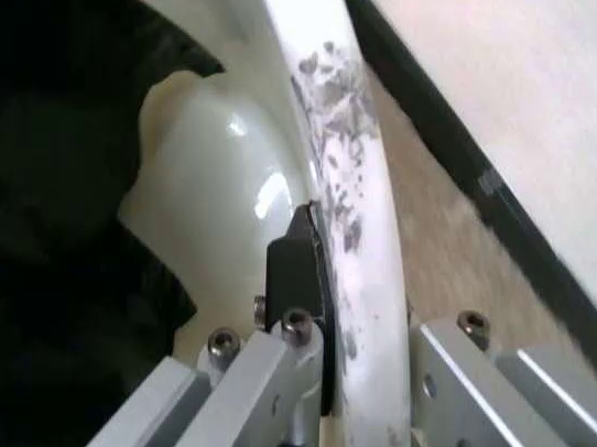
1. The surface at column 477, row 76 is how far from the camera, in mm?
307 mm
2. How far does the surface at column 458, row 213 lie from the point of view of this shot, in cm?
39.8 cm
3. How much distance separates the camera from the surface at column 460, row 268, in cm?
39.5 cm
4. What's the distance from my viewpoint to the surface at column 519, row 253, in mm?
394 mm
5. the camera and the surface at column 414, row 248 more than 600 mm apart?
no
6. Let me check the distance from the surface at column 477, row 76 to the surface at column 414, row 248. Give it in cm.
14.1 cm
